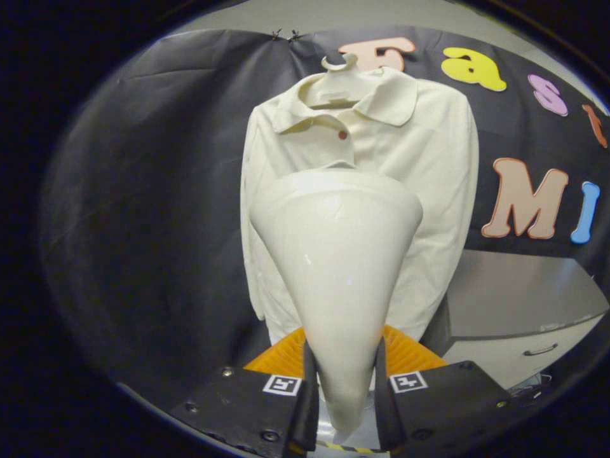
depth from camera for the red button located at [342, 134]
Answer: About 25 cm.
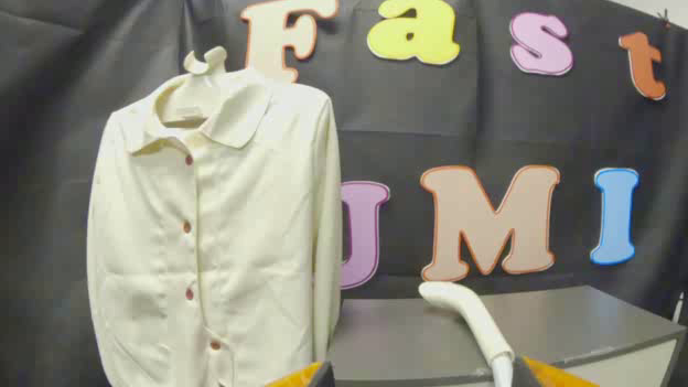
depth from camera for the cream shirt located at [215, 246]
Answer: About 44 cm.
